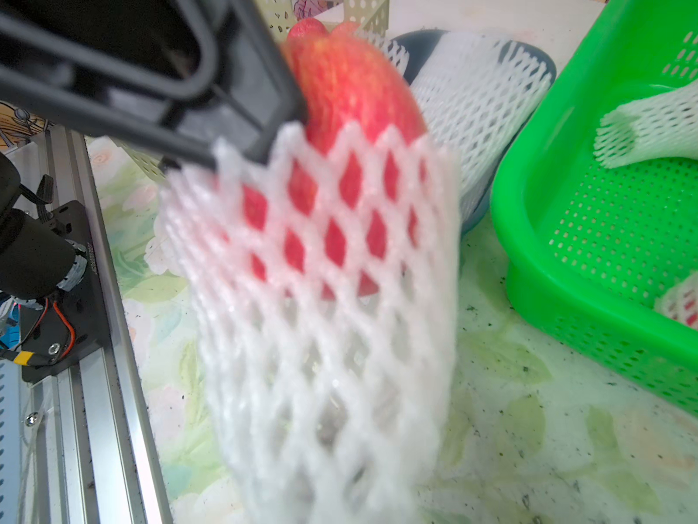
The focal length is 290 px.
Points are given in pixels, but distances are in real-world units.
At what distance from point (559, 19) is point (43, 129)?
0.755 meters

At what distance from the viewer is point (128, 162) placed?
372mm

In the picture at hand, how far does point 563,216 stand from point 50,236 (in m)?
0.455

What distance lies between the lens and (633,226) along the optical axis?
0.809 ft

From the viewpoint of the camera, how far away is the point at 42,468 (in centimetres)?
20.2

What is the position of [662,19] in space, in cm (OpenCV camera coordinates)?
(29.4, -21.1, 29.6)

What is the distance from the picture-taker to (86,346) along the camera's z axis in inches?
9.35

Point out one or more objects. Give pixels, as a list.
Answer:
- white matt foam net (316, 317)

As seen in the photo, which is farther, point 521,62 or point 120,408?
point 120,408

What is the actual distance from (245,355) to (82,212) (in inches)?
15.61

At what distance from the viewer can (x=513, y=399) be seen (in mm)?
195

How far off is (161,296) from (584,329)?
32.0 centimetres

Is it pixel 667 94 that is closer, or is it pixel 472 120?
pixel 472 120

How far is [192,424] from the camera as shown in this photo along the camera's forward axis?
0.208 metres

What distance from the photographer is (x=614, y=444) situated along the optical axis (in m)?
0.178

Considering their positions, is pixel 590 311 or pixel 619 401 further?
pixel 619 401

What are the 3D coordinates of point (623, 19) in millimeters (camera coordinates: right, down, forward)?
(204, -168, 234)

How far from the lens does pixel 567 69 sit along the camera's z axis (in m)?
0.204
